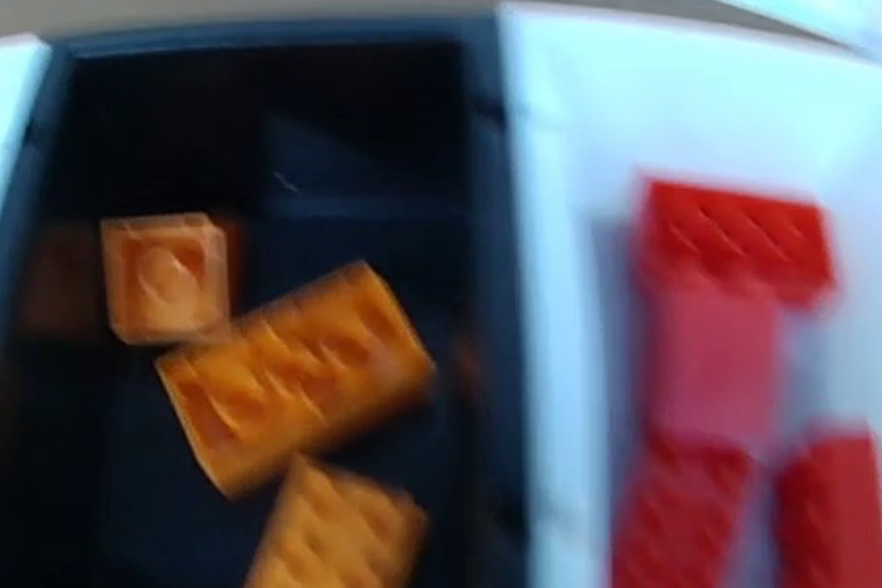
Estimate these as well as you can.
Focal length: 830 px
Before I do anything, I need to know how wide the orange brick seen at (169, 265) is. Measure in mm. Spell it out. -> Thirty-five millimetres
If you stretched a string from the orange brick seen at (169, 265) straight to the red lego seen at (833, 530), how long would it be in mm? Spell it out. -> One hundred ninety millimetres
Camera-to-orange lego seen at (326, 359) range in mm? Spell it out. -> Two hundred eleven millimetres
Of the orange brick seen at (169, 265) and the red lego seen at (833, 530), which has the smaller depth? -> The red lego
